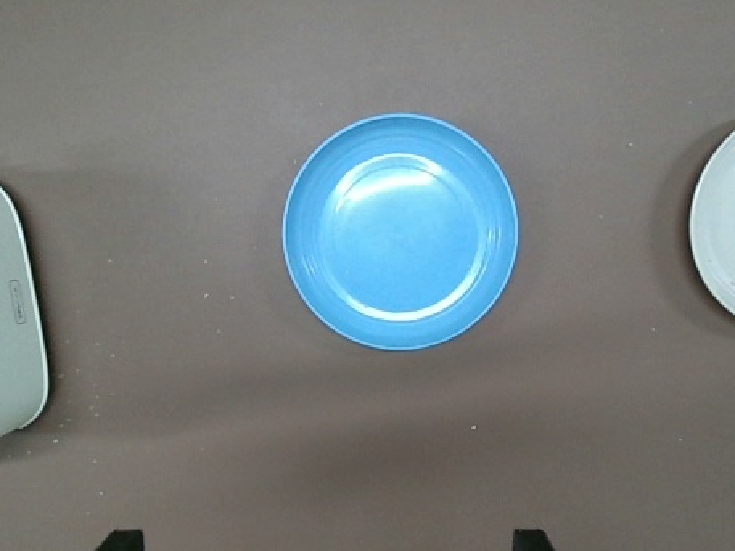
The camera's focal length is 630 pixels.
Q1. Estimate depth: the spot at (390,240). No need to be exact.
A1. 55 cm.

Q2. How much distance lies between the spot at (465,216) and the spot at (390,240), point to point? No need to be exact.
A2. 7 cm.

Q3. Range to the spot at (290,440)? No need to be exact.
A3. 57 cm.

Q4. Could you tell me how far apart the spot at (320,460) and the spot at (290,440) really are? No need to be exact.
A4. 3 cm.

Q5. i need the depth for the spot at (84,514)
No need to be exact.
A5. 58 cm.

Q6. Range to the spot at (465,216)? No need to be exact.
A6. 54 cm.

